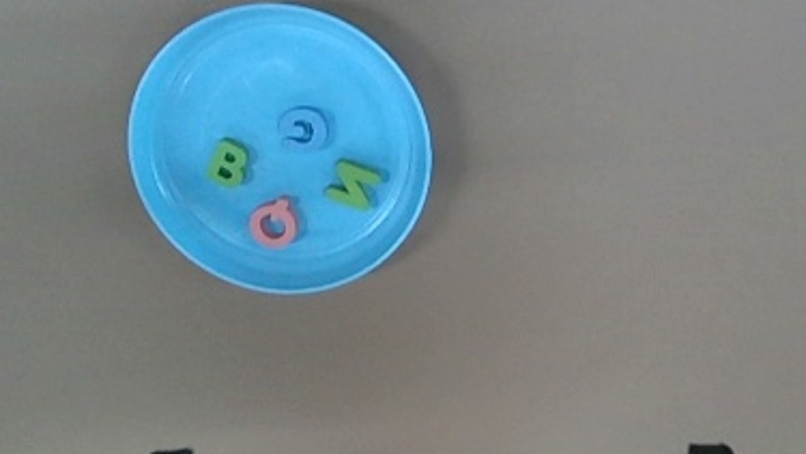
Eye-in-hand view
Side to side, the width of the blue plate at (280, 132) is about 0.197 metres.
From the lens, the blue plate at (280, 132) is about 0.558 metres away.
